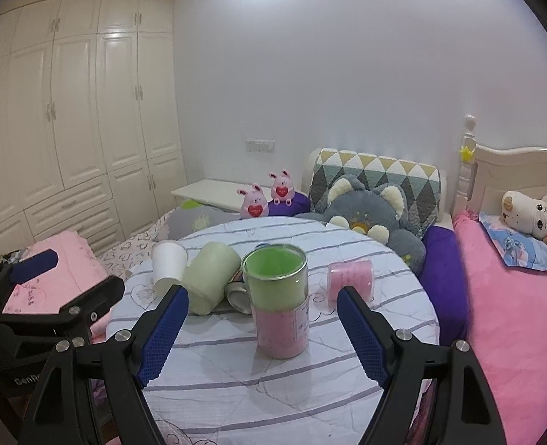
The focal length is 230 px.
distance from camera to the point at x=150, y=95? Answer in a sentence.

The distance from the camera to the point at x=150, y=95 is 159.5 centimetres.

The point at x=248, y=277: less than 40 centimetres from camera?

yes

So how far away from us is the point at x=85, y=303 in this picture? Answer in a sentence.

The point at x=85, y=303 lies at roughly 9.1 centimetres from the camera.

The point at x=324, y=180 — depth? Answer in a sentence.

The camera depth at the point at x=324, y=180 is 114.7 centimetres.

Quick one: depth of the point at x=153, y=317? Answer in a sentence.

In this image, the depth of the point at x=153, y=317 is roughly 8.1 centimetres.

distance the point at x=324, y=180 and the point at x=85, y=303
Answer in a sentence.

Measured in 3D, the distance from the point at x=324, y=180 to the point at x=85, y=303 is 114.5 centimetres.

